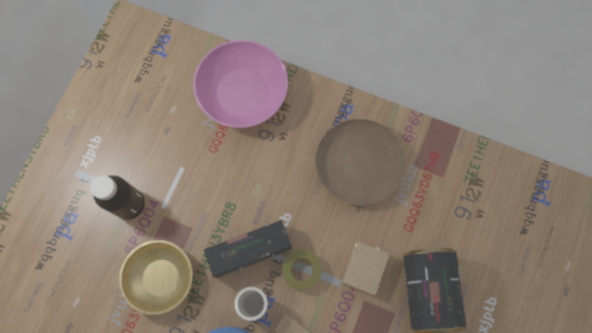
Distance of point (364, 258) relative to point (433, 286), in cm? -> 10.6 cm
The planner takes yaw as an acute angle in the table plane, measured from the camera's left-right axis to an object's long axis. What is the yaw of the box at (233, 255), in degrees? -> 21°
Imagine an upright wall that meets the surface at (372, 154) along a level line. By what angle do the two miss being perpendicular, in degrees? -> 0°
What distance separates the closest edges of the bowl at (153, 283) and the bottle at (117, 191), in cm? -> 4.8 cm
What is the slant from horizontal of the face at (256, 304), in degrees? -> 0°
